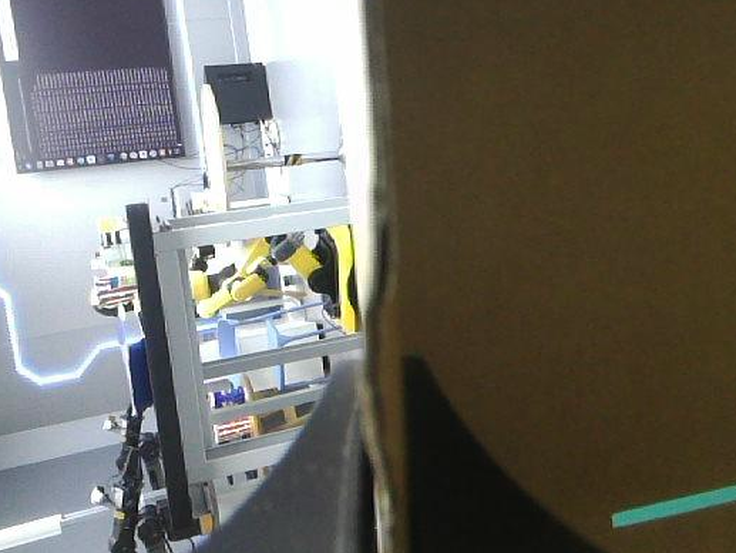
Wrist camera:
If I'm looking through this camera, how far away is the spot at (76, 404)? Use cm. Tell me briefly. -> The z-distance from the camera to the spot at (76, 404) is 535.2 centimetres.
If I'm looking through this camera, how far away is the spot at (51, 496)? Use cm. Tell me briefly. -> The z-distance from the camera to the spot at (51, 496) is 475.0 centimetres.
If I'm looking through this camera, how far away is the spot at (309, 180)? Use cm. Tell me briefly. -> The z-distance from the camera to the spot at (309, 180) is 446.0 centimetres.
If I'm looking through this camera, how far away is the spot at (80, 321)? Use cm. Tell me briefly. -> The z-distance from the camera to the spot at (80, 321) is 532.4 centimetres.
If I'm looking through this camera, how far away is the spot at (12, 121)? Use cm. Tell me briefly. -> The z-distance from the camera to the spot at (12, 121) is 503.1 centimetres.
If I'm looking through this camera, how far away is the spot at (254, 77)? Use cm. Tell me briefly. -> The z-distance from the camera to the spot at (254, 77) is 538.9 centimetres.
